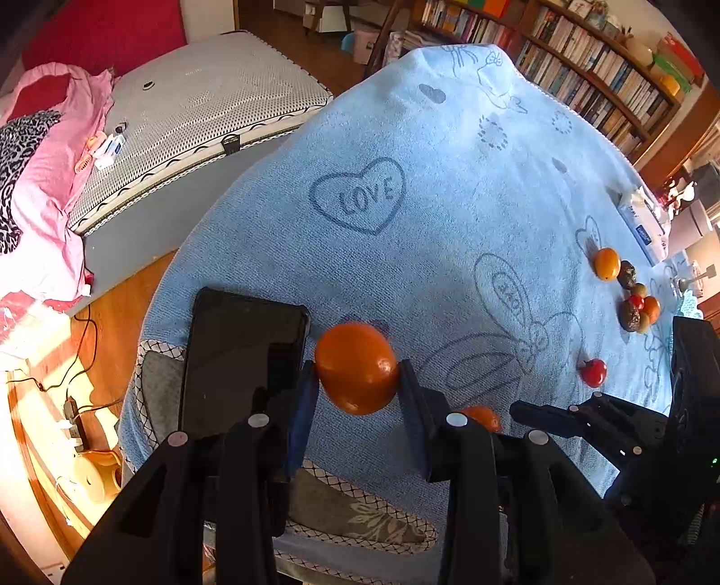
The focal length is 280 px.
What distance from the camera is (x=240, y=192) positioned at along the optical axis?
0.561 feet

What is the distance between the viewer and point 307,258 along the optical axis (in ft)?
0.577

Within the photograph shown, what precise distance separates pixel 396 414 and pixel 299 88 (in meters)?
1.128

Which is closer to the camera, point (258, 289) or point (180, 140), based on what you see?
point (258, 289)

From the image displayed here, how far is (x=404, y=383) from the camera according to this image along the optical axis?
10.3 cm

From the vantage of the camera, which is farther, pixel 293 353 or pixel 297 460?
pixel 293 353

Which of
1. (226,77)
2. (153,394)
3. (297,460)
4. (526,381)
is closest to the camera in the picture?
(297,460)

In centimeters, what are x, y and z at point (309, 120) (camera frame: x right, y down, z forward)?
(-4.2, -15.5, 20.4)

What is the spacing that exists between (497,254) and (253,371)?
0.713ft

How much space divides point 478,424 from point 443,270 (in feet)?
0.491

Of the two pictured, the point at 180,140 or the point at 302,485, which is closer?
the point at 302,485

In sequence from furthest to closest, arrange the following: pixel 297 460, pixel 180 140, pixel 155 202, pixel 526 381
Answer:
pixel 155 202 > pixel 180 140 > pixel 526 381 > pixel 297 460

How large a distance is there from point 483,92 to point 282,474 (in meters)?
0.446

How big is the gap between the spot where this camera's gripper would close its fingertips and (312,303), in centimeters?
6.5

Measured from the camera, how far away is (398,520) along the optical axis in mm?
145

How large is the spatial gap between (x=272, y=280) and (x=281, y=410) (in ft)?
0.346

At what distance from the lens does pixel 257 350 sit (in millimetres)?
158

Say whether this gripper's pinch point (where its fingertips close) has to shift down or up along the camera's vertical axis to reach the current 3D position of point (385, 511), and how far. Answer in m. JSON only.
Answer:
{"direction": "down", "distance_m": 0.109}

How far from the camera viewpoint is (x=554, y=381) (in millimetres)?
189

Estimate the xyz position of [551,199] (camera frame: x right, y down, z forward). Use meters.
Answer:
(0.239, -0.120, 0.263)

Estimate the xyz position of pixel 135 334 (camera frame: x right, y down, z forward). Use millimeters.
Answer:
(-923, 155, 870)

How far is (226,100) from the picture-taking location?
760 mm

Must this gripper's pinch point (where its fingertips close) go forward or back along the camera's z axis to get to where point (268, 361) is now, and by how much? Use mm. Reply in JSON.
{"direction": "forward", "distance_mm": 27}

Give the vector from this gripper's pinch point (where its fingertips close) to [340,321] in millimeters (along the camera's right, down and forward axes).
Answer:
(-11, -19, 50)

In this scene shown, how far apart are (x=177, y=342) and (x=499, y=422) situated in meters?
0.232

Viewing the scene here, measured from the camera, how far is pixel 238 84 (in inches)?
31.82

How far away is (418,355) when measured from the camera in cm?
18.5
